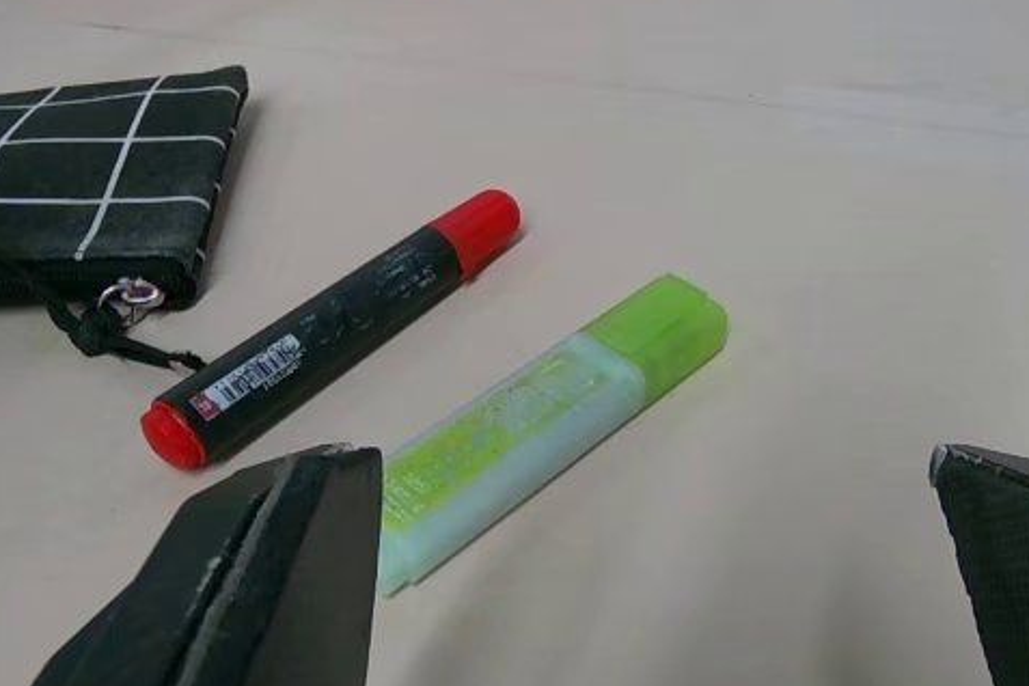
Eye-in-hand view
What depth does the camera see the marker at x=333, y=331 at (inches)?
approximately 8.1 inches
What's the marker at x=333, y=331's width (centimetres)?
approximately 1.9 centimetres
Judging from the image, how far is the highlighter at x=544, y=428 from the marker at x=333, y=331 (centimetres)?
approximately 6.2 centimetres
